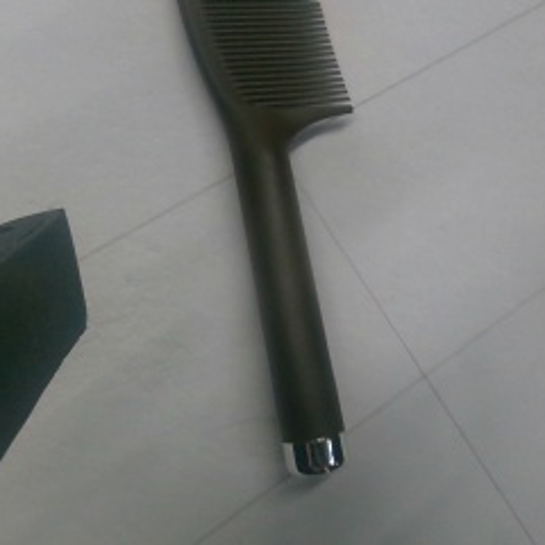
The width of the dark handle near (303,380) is 17 millimeters.
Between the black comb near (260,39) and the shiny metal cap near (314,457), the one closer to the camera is the shiny metal cap.
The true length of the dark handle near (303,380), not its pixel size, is 95 millimeters.
